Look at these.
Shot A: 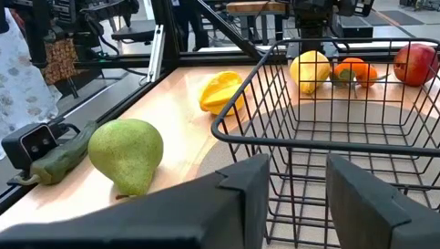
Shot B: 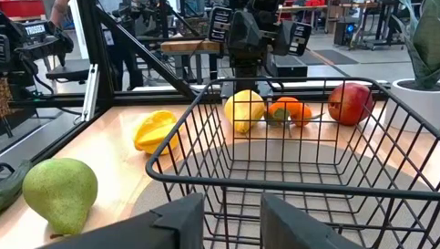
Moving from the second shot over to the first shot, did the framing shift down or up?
down
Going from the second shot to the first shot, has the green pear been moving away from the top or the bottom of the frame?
the bottom
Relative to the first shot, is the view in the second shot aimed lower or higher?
higher
